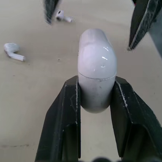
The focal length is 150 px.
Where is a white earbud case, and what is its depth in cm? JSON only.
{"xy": [96, 71], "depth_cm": 7.1}
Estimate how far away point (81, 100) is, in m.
0.084
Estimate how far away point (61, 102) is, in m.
0.067
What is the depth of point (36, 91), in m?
0.148
